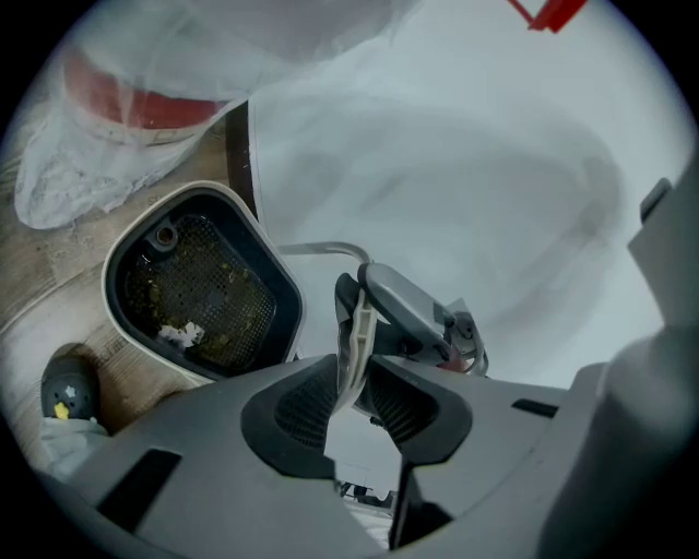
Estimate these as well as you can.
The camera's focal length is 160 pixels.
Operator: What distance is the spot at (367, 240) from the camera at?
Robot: ~11.5 inches
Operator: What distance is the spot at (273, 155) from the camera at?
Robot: ~10.4 inches
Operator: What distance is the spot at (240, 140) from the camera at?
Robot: ~10.1 inches
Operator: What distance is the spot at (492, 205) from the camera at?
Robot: ~8.2 inches
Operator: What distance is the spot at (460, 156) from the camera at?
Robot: ~7.7 inches
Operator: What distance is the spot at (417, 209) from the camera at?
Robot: ~9.8 inches
